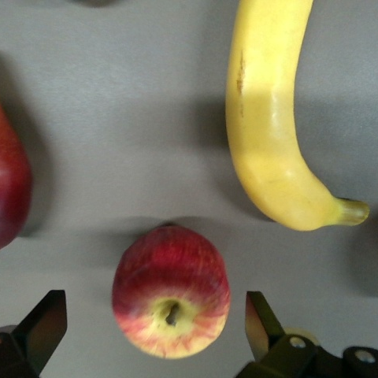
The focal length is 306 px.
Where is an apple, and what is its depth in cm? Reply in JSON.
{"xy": [171, 289], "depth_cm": 15.9}
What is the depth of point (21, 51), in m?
0.19
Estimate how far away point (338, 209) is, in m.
0.19
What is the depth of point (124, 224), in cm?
21.8
